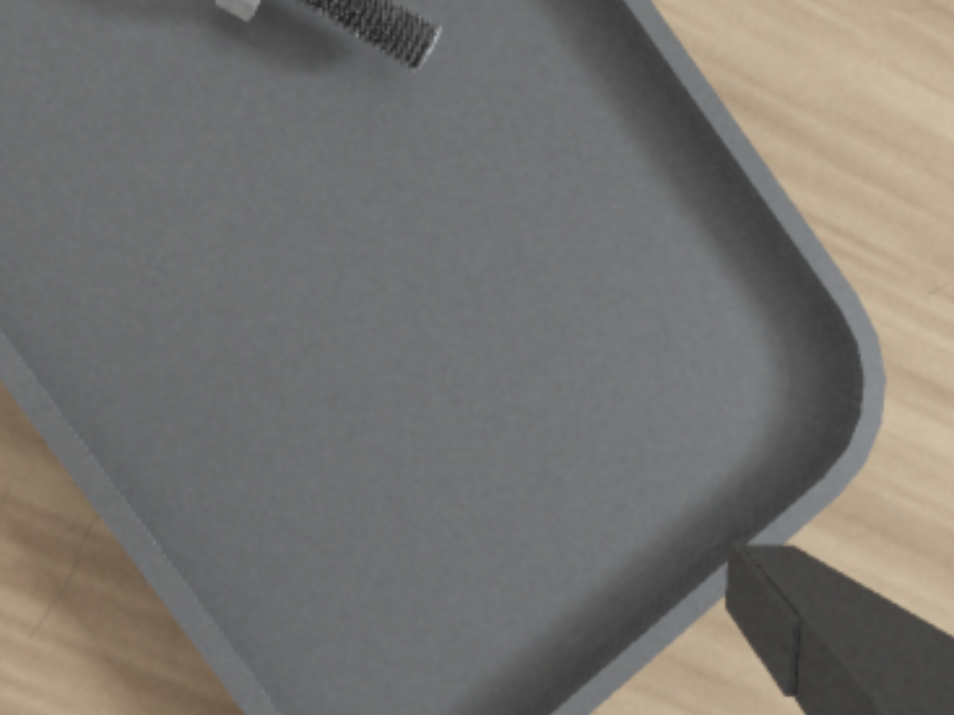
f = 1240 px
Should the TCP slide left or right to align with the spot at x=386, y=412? Right
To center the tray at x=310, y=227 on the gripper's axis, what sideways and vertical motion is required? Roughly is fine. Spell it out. Left zero centimetres and up two centimetres
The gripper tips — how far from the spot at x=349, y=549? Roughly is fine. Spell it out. Eleven centimetres
